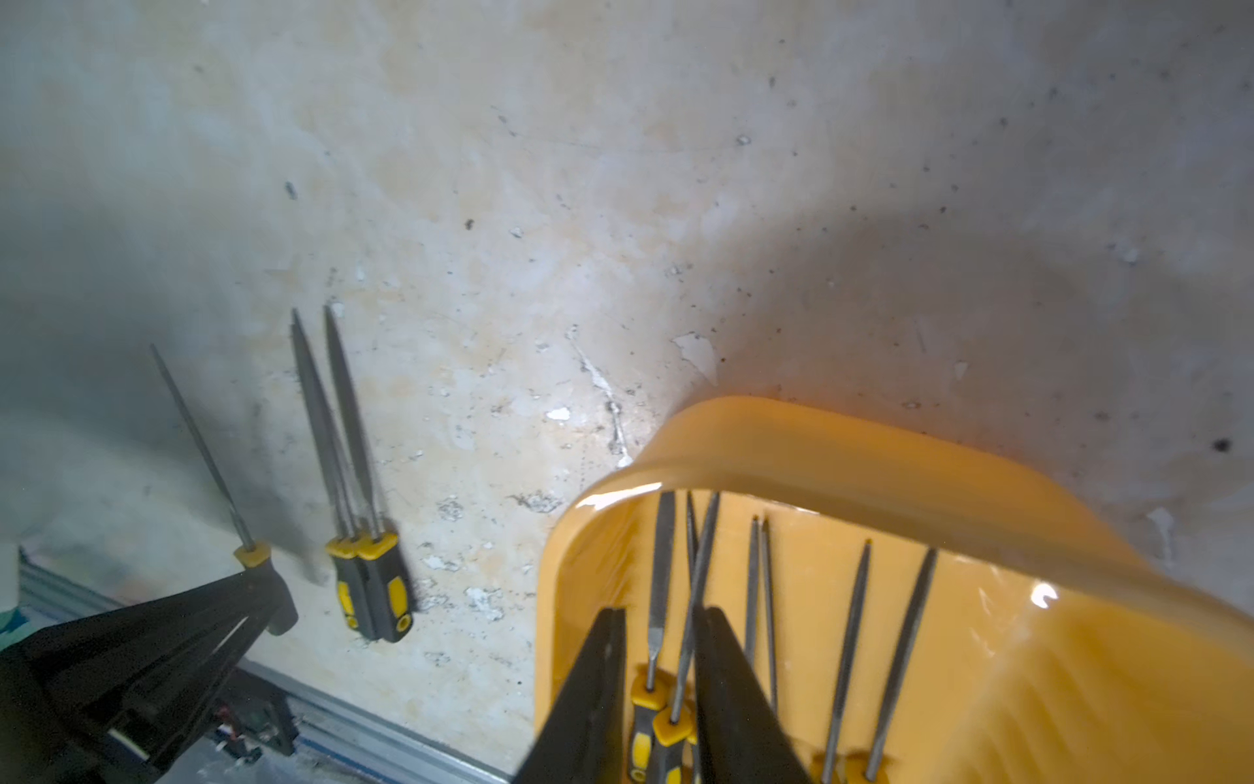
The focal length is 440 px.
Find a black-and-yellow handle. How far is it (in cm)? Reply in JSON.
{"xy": [389, 602], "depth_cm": 23.7}
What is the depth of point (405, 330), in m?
0.187
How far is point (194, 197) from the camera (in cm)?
19.7
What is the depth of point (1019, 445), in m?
0.134
